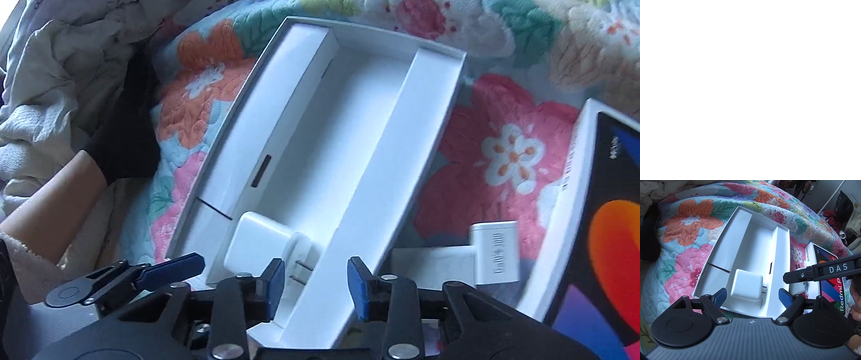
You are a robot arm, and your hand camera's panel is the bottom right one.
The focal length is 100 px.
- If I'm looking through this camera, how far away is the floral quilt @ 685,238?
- 20.9cm
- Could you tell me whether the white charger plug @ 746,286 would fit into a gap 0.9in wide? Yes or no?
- No
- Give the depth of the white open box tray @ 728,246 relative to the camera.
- 19.9cm
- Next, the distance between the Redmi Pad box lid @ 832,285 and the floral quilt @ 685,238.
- 44.4cm
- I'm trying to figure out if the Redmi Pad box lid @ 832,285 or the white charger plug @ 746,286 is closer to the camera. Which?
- The white charger plug
